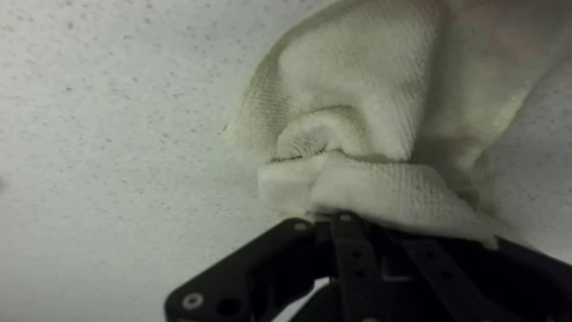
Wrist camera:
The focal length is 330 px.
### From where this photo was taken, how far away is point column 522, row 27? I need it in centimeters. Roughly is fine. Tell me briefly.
Point column 522, row 27 appears at a camera distance of 13 centimeters.

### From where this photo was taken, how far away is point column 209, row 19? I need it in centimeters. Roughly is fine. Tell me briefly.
Point column 209, row 19 appears at a camera distance of 14 centimeters.

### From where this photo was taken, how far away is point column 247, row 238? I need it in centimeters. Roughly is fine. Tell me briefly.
Point column 247, row 238 appears at a camera distance of 25 centimeters.

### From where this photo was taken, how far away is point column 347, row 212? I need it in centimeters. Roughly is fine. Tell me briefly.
Point column 347, row 212 appears at a camera distance of 13 centimeters.

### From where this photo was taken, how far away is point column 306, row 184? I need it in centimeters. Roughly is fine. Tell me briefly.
Point column 306, row 184 appears at a camera distance of 16 centimeters.

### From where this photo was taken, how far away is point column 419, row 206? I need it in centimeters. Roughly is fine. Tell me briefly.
Point column 419, row 206 appears at a camera distance of 12 centimeters.

